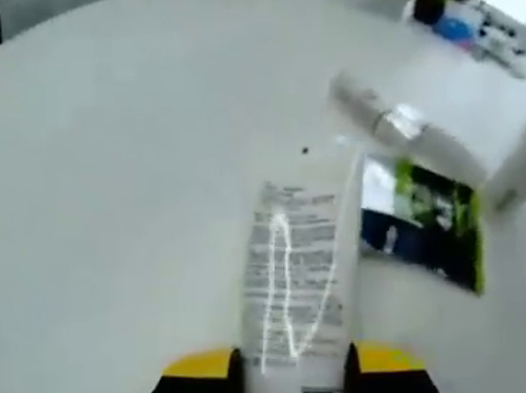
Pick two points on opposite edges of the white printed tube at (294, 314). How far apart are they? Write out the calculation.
Physical span ≈ 4.2 cm
Edge pixels: (242, 310), (349, 319)
Span in pixels = √((349 − 242)² + (319 − 310)²) = 107 px
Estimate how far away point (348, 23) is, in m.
0.556
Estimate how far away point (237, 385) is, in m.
0.098
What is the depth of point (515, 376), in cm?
16.1
